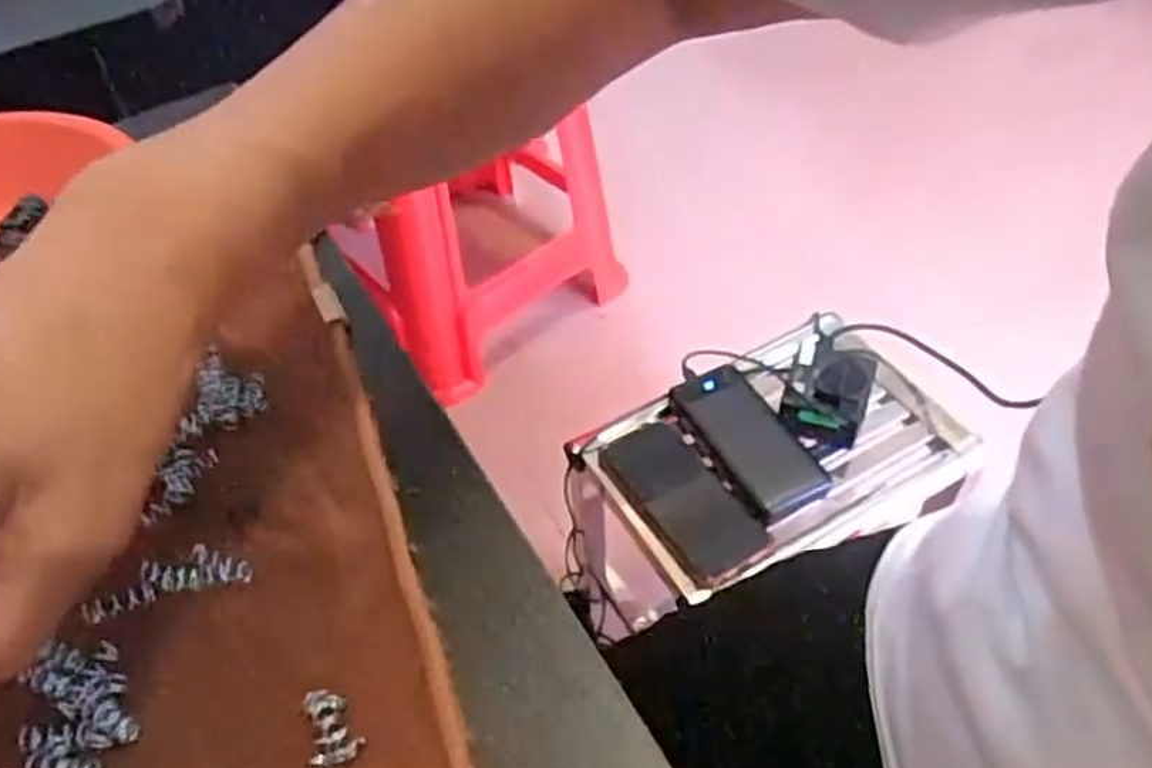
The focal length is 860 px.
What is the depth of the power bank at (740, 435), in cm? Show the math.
Opposite edges: (690, 378), (800, 508)
Actual size: about 15.4 cm
Size in the image = sqrt((800 - 690)^2 + (508 - 378)^2) = 170 px
Depth = focal length * actual size / size in the image = 860 * 15.4 / 170 = 77.9 cm
